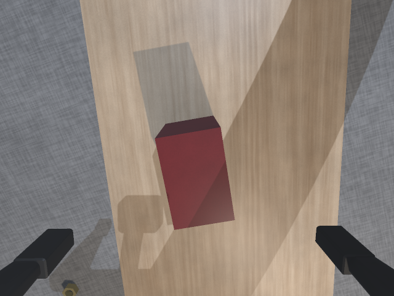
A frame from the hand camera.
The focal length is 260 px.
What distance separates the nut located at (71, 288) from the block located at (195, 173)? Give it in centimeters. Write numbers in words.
twenty centimetres
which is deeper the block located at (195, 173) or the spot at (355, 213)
the spot at (355, 213)
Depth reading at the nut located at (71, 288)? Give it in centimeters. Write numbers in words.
twenty-seven centimetres
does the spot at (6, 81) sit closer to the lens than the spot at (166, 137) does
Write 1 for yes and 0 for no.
0
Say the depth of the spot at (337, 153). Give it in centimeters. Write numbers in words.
twenty-five centimetres
